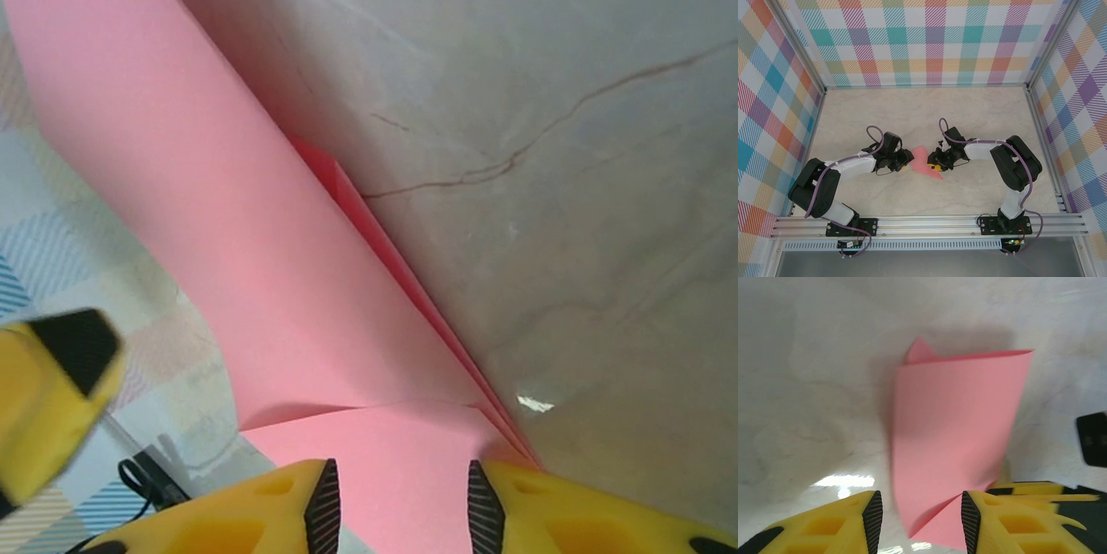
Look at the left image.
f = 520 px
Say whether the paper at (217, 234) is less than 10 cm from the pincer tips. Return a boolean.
True
